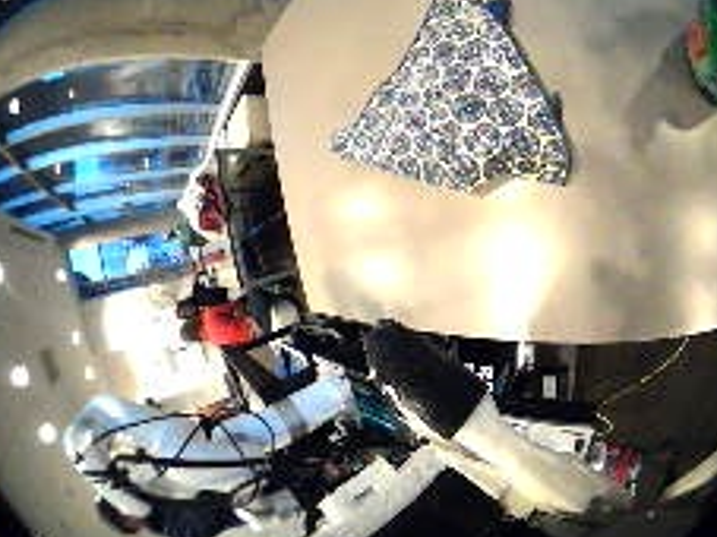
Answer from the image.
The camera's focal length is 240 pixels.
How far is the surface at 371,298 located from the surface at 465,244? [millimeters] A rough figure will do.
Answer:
~235 mm
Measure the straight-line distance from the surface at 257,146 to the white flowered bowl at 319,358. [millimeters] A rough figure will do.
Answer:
white flowered bowl not found
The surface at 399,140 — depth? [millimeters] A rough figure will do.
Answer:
~315 mm
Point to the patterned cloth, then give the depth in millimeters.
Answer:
469,102, 214 mm
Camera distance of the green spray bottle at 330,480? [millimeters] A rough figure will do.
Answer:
not in view
